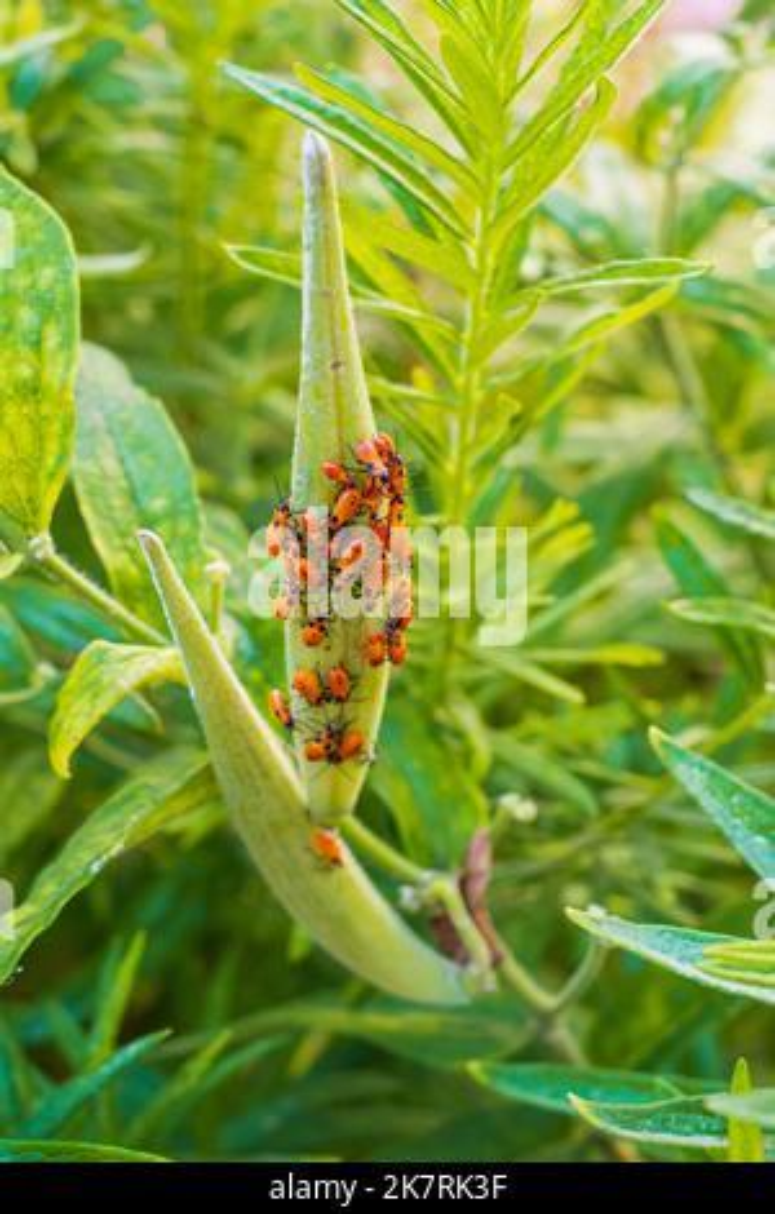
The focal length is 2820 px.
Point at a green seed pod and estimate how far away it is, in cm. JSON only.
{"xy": [319, 445], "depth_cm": 40.7}
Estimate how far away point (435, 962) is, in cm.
47.9
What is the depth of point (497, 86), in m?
0.428
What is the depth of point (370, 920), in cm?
46.2
